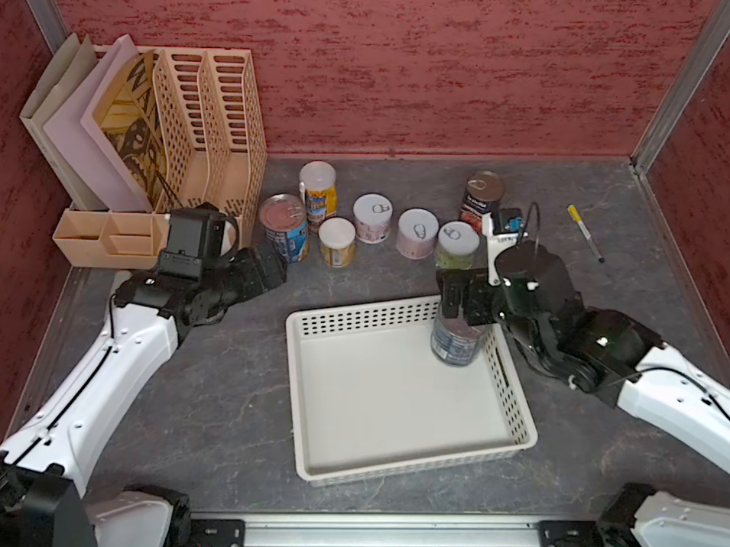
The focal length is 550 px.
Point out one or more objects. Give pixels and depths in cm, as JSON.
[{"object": "white perforated plastic basket", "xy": [372, 395], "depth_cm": 90.1}, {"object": "yellow labelled tall can", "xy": [317, 179], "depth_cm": 101.3}, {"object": "small yellow can white lid", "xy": [337, 235], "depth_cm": 101.3}, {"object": "brown patterned magazine", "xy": [128, 114], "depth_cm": 98.4}]
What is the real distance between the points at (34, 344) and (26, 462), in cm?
66.0
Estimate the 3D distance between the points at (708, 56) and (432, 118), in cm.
52.8
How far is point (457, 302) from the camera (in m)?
0.70
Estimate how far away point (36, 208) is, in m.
0.98
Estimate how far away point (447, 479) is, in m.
0.81
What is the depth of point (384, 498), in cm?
80.3
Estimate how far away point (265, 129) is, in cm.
118.3
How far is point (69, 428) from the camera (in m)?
0.44
